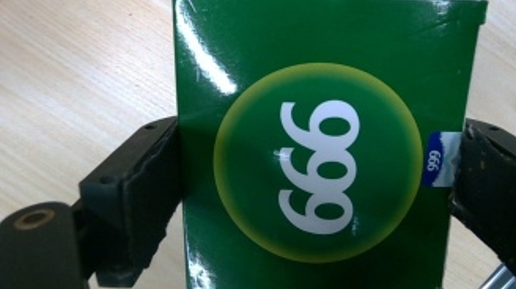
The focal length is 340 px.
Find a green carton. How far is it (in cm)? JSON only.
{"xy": [321, 66], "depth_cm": 8.2}
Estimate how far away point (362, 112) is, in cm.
8.3
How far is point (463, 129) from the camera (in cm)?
8.6
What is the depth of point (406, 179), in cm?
8.6
